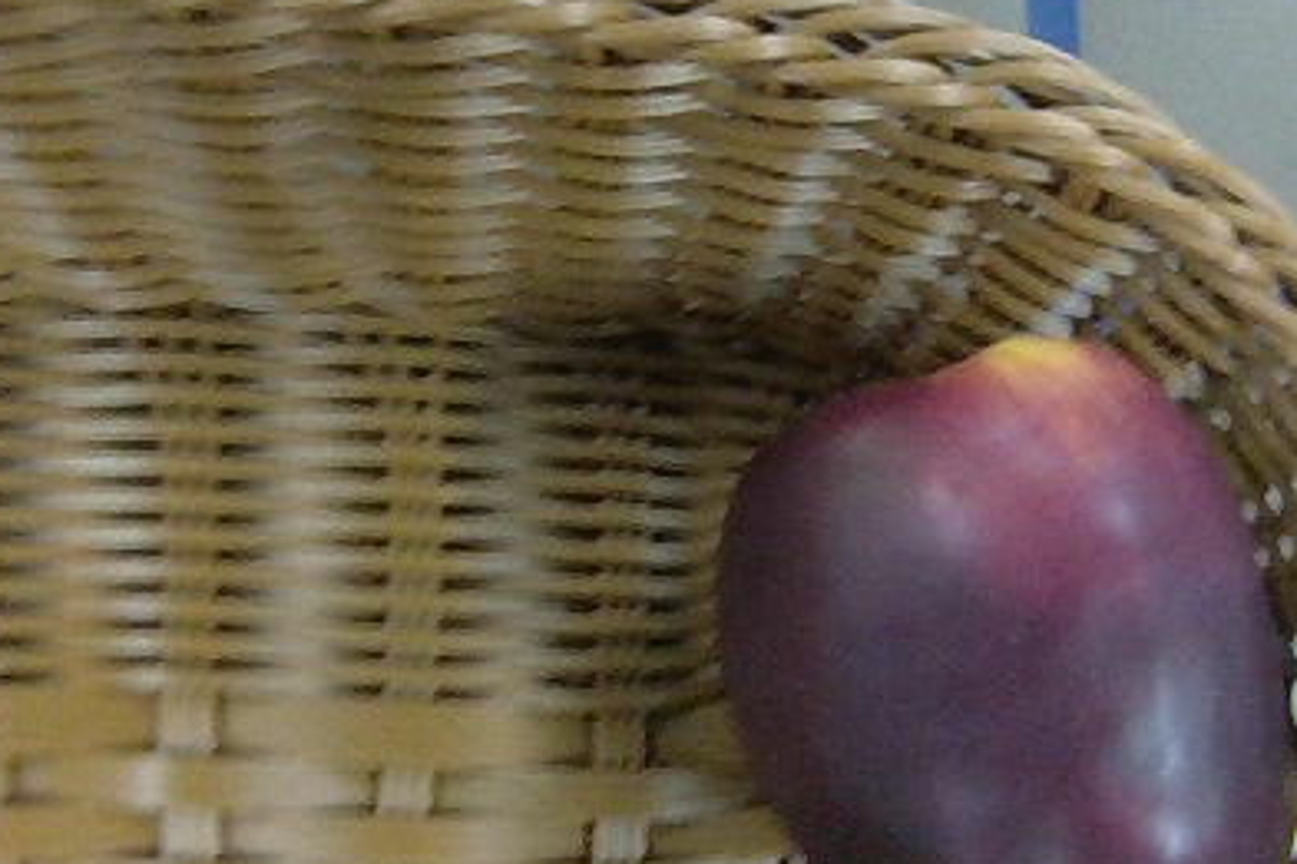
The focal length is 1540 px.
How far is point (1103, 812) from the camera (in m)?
0.199
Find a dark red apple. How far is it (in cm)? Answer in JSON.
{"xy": [1004, 643], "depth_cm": 19.7}
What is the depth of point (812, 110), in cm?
20.5
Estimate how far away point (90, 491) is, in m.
0.229
